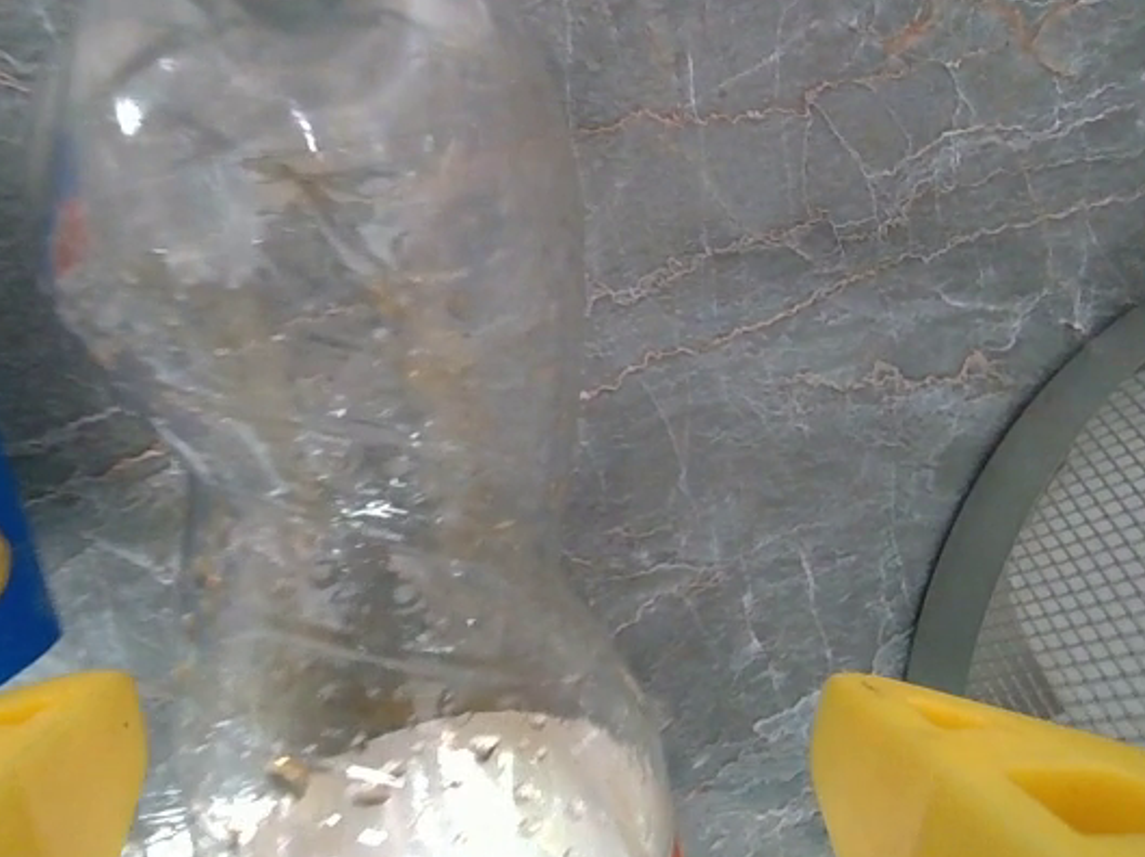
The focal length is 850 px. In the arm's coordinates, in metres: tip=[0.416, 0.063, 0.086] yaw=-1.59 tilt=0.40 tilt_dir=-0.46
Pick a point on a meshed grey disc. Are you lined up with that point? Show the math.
Meshed grey disc: pixel (1074, 574)
Where the gripper would land: (413, 544)
Offset right in the image ≈ 0.115 m
Offset up in the image ≈ -0.003 m
Image right, in the arm's axes = (cos(yaw), sin(yaw)) = (cos(-1.59), sin(-1.59)) = (-0.019, -1.000)
Image up, in the arm's axes = (-sin(yaw), cos(yaw)) = (1.000, -0.019)
Move = offset right × image right + offset up × image up = 0.115 × (-0.019, -1.000) + (-0.003) × (1.000, -0.019) = (-0.005, -0.115) m
Goal = tip + move = (0.416, 0.063) + (-0.005, -0.115) = (0.411, -0.052) m
Distance to move = √((-0.005)² + (-0.115)²) = 0.115 m
Lined up (within 0.02 m)? 0.115 ≥ 0.02, so no
